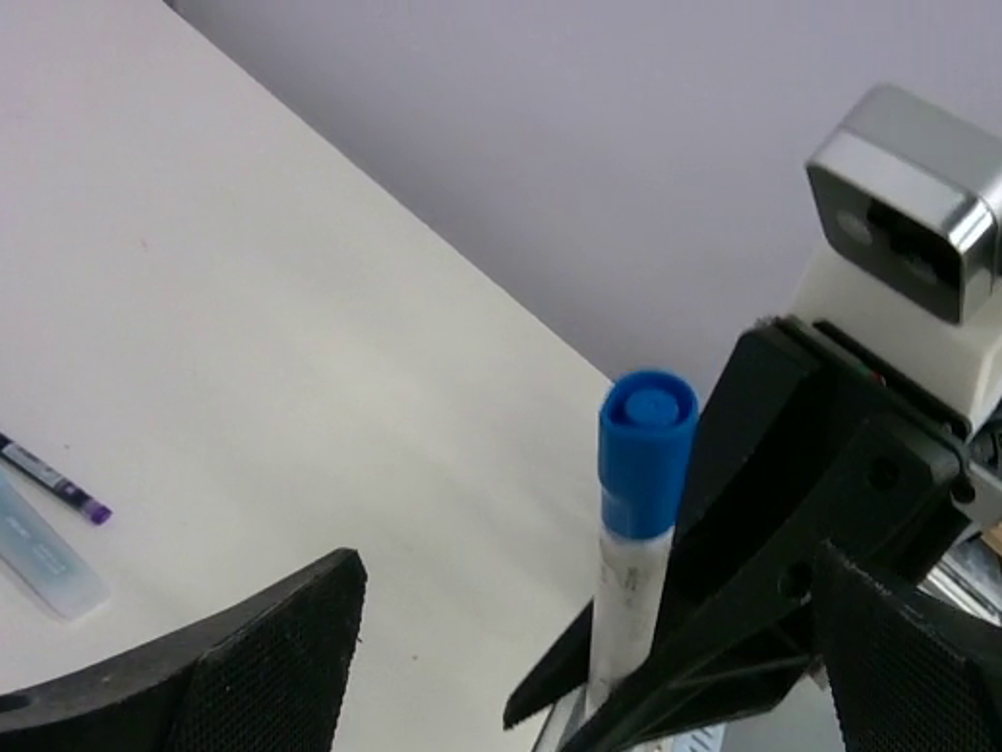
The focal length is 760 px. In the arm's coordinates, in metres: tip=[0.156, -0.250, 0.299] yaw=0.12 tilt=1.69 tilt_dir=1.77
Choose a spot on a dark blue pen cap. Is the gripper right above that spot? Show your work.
Dark blue pen cap: at (647, 420)
Going straight down, the gripper lands at: (582, 562)
Gap right in the image ≈ -0.011 m (as if seen from straight overhead; perspective puts the point's pixel right of the landing spot)
Gap up in the image ≈ -0.002 m
Image right, in the arm's axes = (cos(yaw), sin(yaw)) = (cos(0.12), sin(0.12)) = (0.993, 0.120)
Image up, in the arm's axes = (-sin(yaw), cos(yaw)) = (-0.120, 0.993)
Move = gap right × image right + gap up × image up = -0.011 × (0.993, 0.120) + (-0.002) × (-0.120, 0.993) = (-0.011, -0.003) m
Goal = tip + move = (0.156, -0.250) + (-0.011, -0.003) = (0.145, -0.253) m
Length of the move = √((-0.011)² + (-0.003)²) = 0.011 m
Lined up (within 0.02 m)? 0.011 < 0.02, so yes
